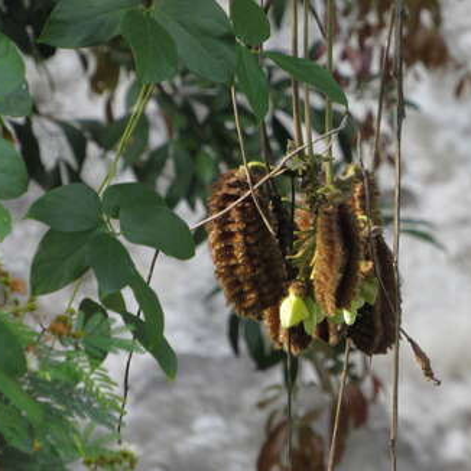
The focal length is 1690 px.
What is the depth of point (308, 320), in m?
1.318
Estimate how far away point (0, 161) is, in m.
1.112
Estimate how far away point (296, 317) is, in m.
1.304
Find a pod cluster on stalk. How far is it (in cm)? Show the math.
Location: (314, 265)
Edge pixels: (211, 195), (395, 322)
Span in the image = √((395 − 211)² + (322 − 195)²) = 224 px
Physical span ≈ 17.4 cm
Depth = focal length × physical span / span in the image = 1690 × 17.4 / 224 = 131.3 cm
